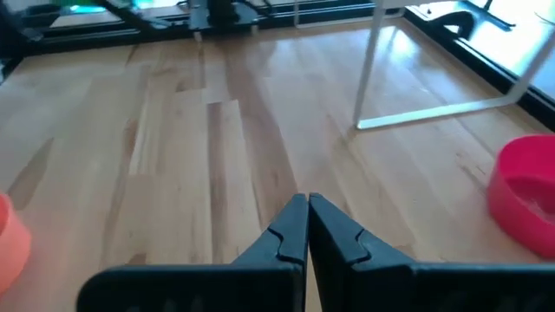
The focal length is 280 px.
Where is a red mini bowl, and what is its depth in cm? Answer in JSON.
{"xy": [529, 211], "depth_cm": 21.3}
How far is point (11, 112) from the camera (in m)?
0.390
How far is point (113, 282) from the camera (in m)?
0.035
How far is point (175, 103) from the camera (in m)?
0.393
